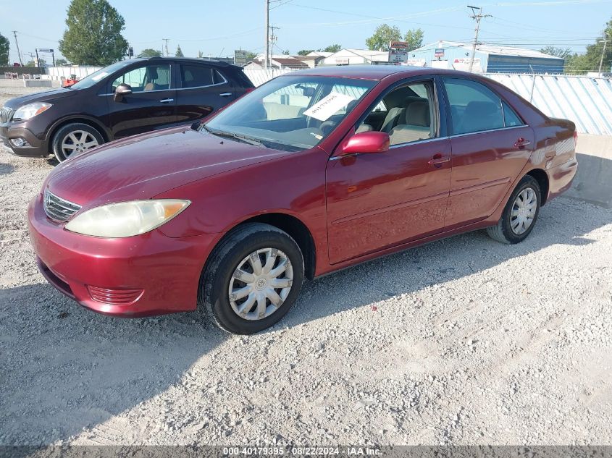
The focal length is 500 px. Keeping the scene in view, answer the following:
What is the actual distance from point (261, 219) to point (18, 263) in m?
2.37

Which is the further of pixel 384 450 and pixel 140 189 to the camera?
pixel 140 189

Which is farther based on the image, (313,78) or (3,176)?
(3,176)

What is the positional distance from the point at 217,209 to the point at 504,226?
313cm

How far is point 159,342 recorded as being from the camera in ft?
10.3

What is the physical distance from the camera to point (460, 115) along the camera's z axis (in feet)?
13.8

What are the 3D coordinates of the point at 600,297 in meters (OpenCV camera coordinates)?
(2.33, 0.54, 3.93)

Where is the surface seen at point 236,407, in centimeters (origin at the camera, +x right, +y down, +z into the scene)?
(-36, 93, 257)

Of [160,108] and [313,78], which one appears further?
[160,108]

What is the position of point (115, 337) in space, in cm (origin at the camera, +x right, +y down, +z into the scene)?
(-121, 69, 316)

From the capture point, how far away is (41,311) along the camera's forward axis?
11.2ft

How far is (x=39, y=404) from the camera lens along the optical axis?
253cm

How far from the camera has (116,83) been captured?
7.69 meters

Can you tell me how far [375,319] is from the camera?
348 centimetres

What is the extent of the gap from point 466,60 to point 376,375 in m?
75.6

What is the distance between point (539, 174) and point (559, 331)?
2.07 metres

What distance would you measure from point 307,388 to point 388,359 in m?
0.57

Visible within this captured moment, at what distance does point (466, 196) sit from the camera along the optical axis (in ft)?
13.9

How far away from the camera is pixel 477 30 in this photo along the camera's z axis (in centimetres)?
6178

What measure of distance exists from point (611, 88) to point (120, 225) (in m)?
12.0

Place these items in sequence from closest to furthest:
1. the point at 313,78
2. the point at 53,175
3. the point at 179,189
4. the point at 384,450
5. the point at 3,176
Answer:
1. the point at 384,450
2. the point at 179,189
3. the point at 53,175
4. the point at 313,78
5. the point at 3,176

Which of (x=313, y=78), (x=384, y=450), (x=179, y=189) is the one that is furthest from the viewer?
(x=313, y=78)

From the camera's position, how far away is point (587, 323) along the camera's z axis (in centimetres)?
353
